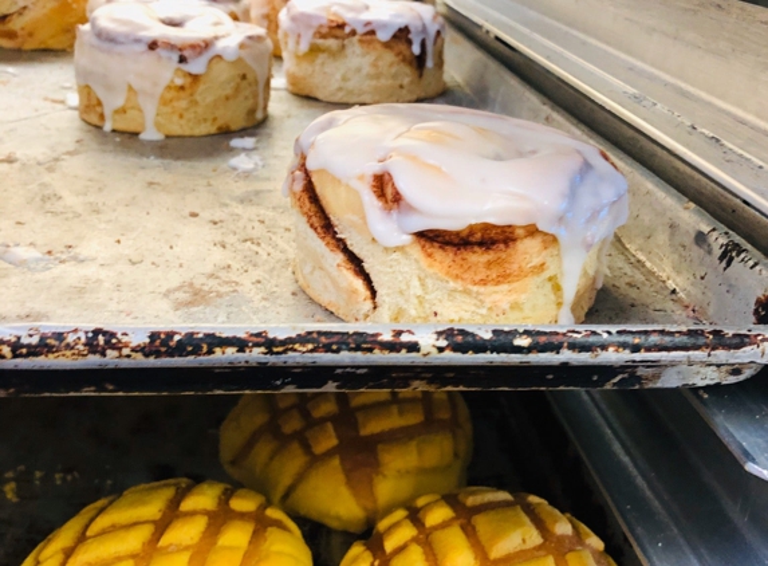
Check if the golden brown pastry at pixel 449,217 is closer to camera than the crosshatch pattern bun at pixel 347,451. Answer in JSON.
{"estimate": true}
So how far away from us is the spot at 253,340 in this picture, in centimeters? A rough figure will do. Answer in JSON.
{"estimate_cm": 30}
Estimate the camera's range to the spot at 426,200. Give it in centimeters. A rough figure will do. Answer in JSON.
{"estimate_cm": 34}
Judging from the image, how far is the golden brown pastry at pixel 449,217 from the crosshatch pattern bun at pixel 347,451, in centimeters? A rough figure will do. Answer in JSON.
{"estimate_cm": 13}
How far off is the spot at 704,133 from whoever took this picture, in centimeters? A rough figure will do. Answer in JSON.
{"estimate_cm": 38}
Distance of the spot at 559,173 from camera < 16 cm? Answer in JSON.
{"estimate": false}
